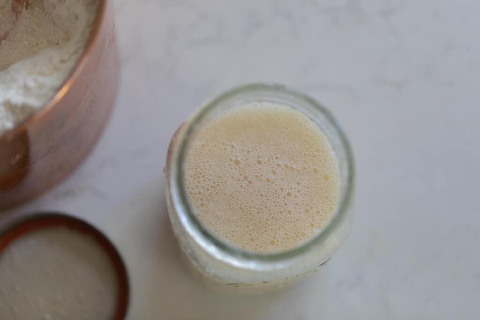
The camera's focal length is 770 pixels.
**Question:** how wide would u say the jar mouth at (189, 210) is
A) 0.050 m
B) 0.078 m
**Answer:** B)

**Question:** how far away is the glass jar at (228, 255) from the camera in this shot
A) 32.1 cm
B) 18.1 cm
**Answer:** A)

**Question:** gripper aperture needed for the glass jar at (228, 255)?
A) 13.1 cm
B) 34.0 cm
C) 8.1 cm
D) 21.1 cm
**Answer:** C)

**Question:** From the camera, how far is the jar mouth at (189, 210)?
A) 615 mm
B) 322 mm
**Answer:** B)

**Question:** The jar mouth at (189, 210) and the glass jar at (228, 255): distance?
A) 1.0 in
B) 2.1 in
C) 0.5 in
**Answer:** A)

